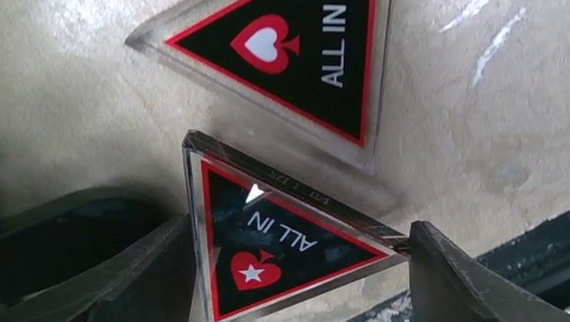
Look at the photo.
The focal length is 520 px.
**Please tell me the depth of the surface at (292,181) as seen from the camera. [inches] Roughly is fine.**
6 inches.

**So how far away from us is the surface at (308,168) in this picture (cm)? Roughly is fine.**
15 centimetres.

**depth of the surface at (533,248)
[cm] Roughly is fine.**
19 centimetres.

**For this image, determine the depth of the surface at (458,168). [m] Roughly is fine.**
0.15 metres.

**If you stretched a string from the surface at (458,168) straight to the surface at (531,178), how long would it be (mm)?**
23 millimetres.

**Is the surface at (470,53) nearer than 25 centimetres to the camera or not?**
Yes.

